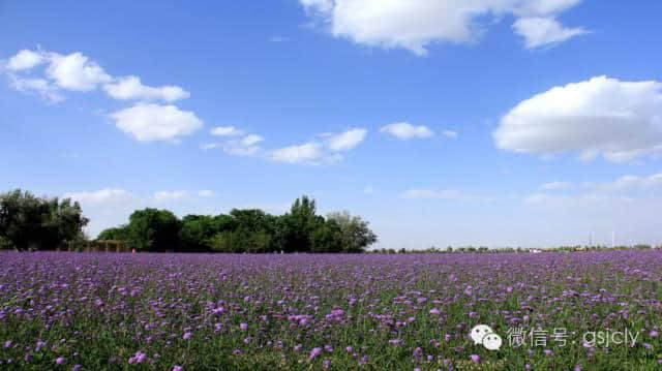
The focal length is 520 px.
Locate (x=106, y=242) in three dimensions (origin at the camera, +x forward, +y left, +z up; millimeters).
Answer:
(36969, 15949, -4033)

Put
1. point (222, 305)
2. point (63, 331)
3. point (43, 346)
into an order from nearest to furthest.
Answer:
point (43, 346) → point (63, 331) → point (222, 305)

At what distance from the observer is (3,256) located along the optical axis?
1284 cm

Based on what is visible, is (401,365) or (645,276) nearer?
(401,365)

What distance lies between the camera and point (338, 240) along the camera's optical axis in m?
37.6

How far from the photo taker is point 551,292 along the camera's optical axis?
6.29 metres

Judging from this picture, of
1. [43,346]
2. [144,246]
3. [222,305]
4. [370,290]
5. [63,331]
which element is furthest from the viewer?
[144,246]

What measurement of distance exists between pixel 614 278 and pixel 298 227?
3120cm

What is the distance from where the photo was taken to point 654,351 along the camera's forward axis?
4309 millimetres

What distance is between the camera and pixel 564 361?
3979 millimetres

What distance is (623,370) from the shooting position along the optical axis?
3.99 meters

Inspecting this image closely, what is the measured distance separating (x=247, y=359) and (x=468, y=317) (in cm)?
246

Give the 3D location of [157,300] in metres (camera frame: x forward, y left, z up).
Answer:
(5.85, 1.94, -1.29)

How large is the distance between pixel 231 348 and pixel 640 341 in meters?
3.50

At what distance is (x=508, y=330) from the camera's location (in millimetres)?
4699

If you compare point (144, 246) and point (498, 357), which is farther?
point (144, 246)

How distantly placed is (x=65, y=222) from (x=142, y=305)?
2632 centimetres

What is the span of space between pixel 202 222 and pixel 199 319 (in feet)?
142

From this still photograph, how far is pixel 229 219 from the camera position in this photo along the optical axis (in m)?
46.0

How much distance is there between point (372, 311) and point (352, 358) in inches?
55.0

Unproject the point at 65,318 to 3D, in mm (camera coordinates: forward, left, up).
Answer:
(4723, 2403, -1208)

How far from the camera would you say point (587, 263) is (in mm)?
11039

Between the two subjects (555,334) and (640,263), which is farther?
(640,263)
